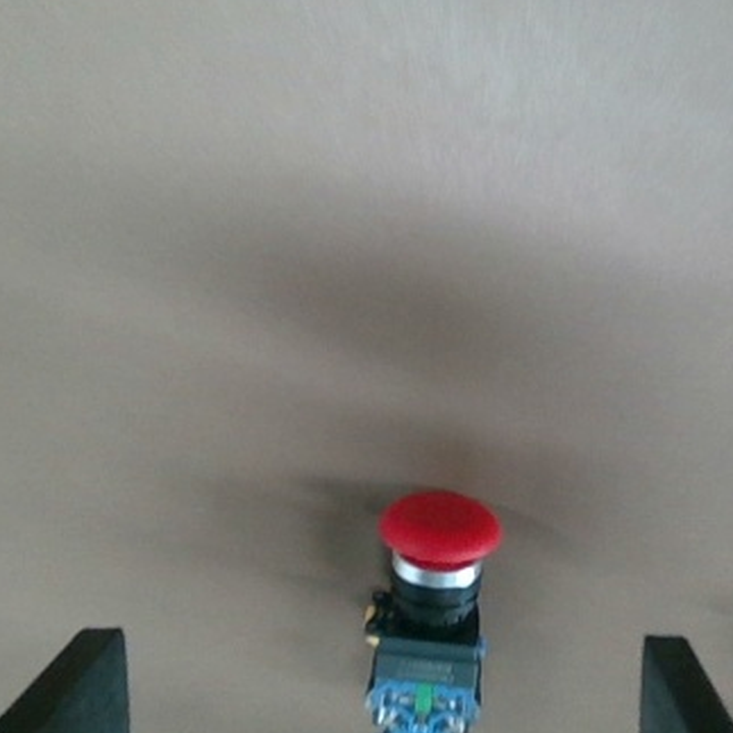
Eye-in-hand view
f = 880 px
Any idea how wide the red-capped button at (441,532) is?
=> Maybe 3.8 centimeters.
